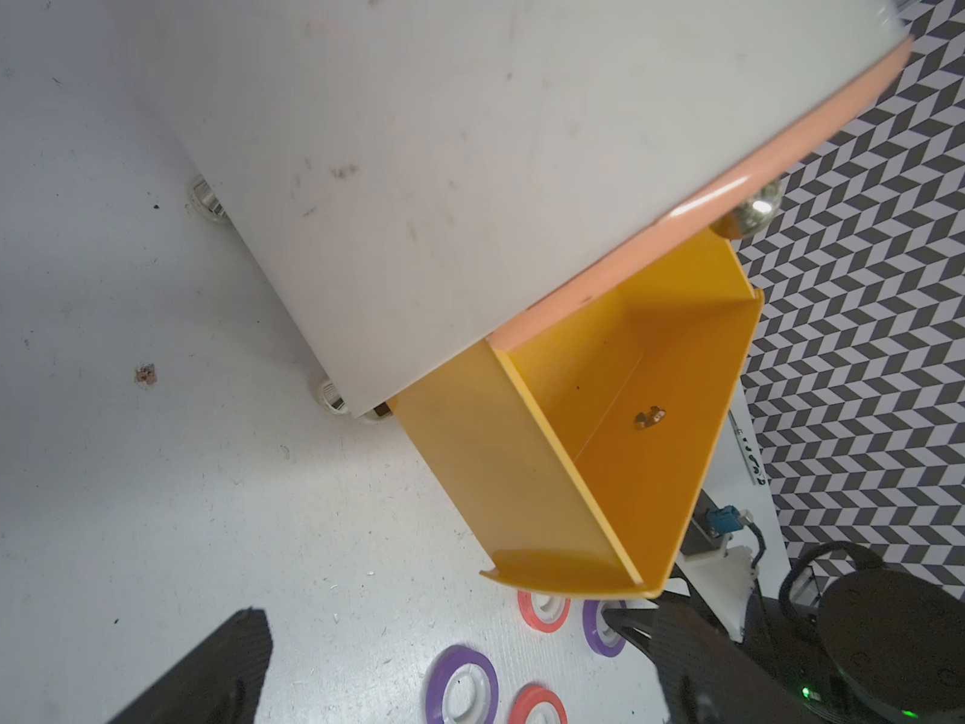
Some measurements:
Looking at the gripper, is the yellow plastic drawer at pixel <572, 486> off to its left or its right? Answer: right
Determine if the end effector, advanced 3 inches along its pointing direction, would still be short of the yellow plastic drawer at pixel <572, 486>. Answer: no
